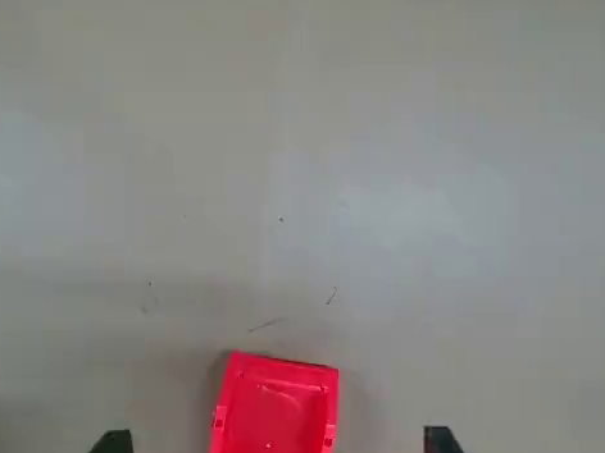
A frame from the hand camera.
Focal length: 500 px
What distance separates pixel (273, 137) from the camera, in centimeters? approximately 52.7 centimeters
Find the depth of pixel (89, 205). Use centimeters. approximately 52.7 centimeters
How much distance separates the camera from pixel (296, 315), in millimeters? approximately 522 millimeters
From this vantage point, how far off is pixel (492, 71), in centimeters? approximately 52.8 centimeters
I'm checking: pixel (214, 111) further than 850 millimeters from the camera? no
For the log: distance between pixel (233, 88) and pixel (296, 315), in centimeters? approximately 24.7 centimeters
